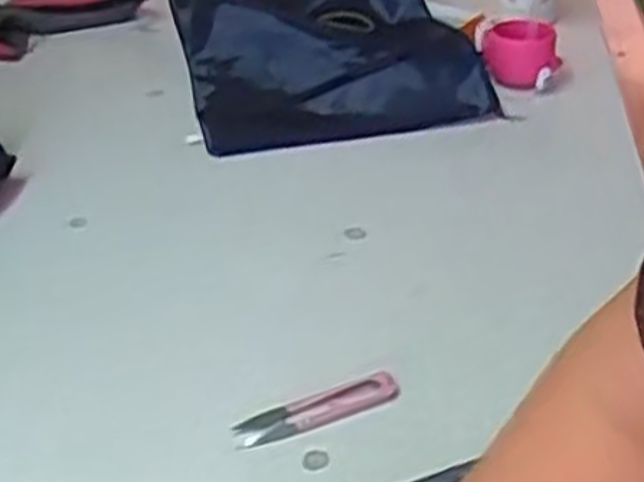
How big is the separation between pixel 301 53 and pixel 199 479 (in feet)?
1.813

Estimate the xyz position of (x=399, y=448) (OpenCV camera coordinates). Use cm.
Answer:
(4.6, 12.3, 61.7)

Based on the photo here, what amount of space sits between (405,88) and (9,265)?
0.409m

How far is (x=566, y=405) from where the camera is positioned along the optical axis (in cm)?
37.1

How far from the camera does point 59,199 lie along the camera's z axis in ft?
2.824

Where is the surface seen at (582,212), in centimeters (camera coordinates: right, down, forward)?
(26.6, -3.0, 104.5)

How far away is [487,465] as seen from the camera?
0.386 meters

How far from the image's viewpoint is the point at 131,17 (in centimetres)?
117.6

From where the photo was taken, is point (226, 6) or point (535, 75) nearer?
point (535, 75)

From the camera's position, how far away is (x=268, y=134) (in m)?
0.936

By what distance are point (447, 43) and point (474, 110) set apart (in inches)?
3.93

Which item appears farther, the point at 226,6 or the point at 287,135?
the point at 226,6

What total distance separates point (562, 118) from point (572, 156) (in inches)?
1.58

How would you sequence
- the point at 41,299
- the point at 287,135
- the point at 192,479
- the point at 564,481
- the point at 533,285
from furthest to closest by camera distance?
the point at 533,285, the point at 287,135, the point at 41,299, the point at 192,479, the point at 564,481

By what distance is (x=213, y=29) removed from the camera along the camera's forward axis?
1.084 m

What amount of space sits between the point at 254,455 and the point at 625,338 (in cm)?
28.8

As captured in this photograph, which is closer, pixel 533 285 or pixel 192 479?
pixel 192 479

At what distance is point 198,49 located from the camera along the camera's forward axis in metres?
1.060

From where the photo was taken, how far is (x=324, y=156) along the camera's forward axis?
0.921m

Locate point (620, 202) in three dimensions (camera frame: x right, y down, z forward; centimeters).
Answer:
(31.1, -4.1, 106.5)

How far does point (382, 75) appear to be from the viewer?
0.997m

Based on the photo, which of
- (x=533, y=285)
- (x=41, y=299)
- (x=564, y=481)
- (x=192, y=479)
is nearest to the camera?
(x=564, y=481)

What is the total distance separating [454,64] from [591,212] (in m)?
0.215
